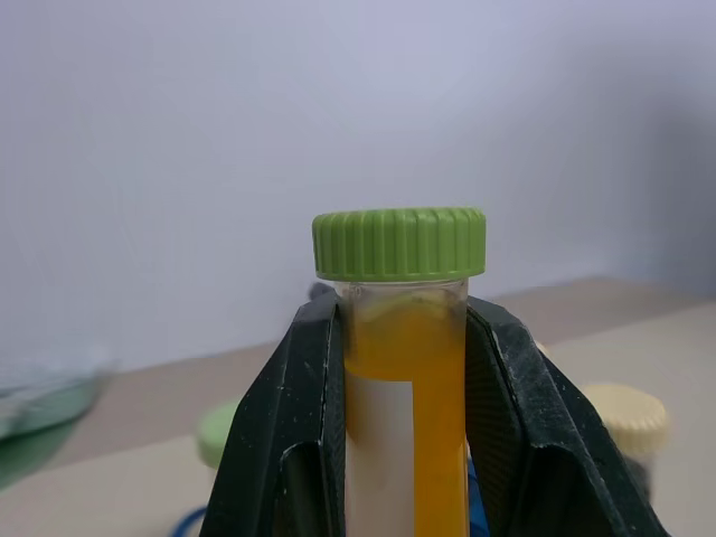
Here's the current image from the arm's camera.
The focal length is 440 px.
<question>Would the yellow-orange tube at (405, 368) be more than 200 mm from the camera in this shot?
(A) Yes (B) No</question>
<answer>B</answer>
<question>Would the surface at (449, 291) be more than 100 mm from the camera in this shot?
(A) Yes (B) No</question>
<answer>B</answer>
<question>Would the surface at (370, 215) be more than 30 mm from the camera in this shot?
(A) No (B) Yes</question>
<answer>B</answer>
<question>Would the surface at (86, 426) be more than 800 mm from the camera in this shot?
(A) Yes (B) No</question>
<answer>B</answer>
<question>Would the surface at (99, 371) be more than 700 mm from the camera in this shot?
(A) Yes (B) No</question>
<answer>B</answer>
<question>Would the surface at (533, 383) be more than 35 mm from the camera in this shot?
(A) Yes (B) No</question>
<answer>A</answer>
